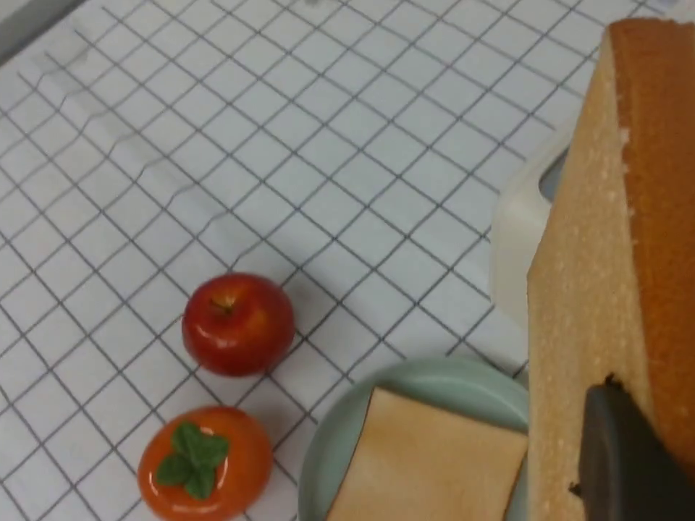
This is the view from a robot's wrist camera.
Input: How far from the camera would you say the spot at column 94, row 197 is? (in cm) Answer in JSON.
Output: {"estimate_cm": 67.3}
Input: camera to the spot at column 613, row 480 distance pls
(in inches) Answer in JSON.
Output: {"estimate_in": 3.2}
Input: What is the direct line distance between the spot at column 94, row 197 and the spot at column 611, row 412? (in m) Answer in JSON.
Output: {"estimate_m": 0.651}
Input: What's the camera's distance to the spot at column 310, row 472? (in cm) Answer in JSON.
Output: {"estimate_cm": 47.5}
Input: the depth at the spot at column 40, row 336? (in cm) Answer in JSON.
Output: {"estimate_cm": 61.0}
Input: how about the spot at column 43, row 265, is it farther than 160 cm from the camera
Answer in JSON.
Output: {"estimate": false}
